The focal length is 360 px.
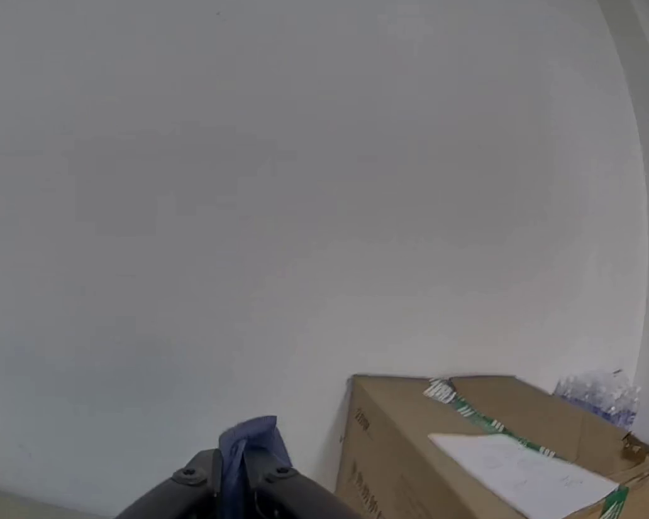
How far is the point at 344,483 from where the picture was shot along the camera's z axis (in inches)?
31.35

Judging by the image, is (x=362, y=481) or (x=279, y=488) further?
(x=362, y=481)

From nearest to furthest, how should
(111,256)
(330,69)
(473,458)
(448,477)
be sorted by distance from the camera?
(448,477), (473,458), (111,256), (330,69)

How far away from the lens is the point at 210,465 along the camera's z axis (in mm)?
81

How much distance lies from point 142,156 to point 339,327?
64.4 centimetres

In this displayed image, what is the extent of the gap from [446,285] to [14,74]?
137.1cm

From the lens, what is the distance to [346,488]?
0.78 metres

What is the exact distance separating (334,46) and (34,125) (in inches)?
33.27

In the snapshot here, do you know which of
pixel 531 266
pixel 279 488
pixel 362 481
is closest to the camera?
pixel 279 488

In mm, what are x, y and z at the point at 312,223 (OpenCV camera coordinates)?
(-28, -85, 862)

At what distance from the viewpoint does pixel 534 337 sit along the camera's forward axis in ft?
3.33

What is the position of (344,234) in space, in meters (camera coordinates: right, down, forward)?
(0.051, -0.061, 0.880)

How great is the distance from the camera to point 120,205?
2.493 ft

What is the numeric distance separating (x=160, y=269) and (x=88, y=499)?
732mm

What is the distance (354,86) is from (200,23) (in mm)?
447

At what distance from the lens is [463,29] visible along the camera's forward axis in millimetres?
990

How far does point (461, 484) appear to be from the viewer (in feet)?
1.35

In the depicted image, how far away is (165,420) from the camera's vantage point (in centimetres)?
77.2

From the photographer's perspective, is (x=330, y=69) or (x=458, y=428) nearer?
(x=458, y=428)

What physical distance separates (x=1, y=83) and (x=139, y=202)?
25.03 inches

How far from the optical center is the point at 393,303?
905mm

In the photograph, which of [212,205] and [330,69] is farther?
[330,69]

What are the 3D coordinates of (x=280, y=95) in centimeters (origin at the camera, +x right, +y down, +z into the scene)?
(-9.3, -41.7, 85.3)
